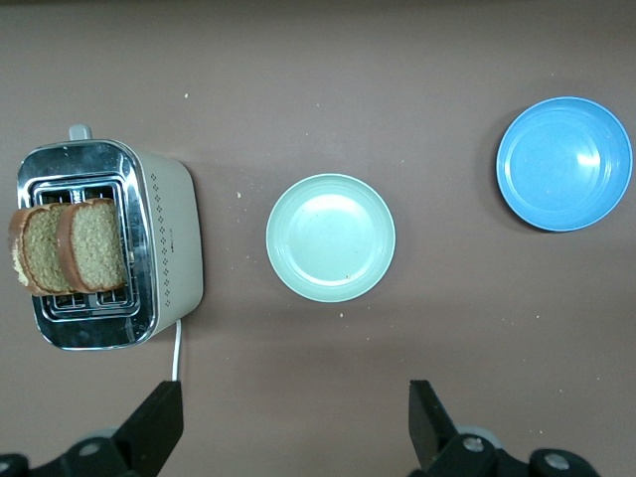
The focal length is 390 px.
Which side edge of the image, left or right, would the toaster seen at (x=151, y=189) reach first if pushed sideways along the shortest route out?
Left

If you were aiming the camera, would you swing it right or left to put the coarse brown bread slice seen at (x=32, y=226) dead centre?
Left

Cutting a strip off one side of this photo to lose the toaster seen at (x=151, y=189) but keep the coarse brown bread slice seen at (x=32, y=226), which side should I cut, right or left?
Right

